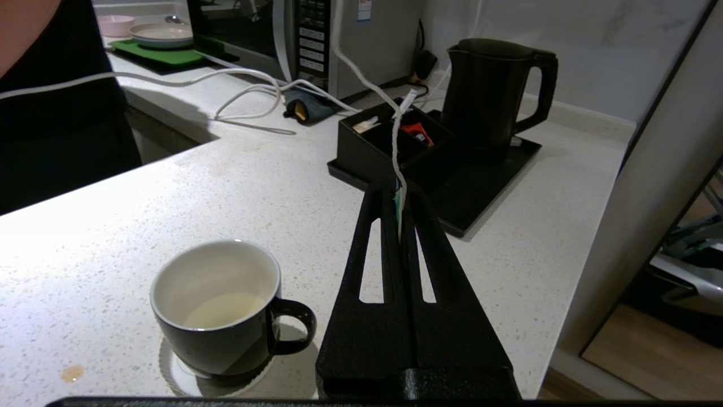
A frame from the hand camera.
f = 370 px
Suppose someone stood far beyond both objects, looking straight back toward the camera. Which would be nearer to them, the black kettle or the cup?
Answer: The black kettle
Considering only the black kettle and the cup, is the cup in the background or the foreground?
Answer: The foreground
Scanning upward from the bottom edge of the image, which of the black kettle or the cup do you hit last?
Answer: The black kettle
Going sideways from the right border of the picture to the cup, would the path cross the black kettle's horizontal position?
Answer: Yes
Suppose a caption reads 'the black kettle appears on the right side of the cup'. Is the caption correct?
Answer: Yes
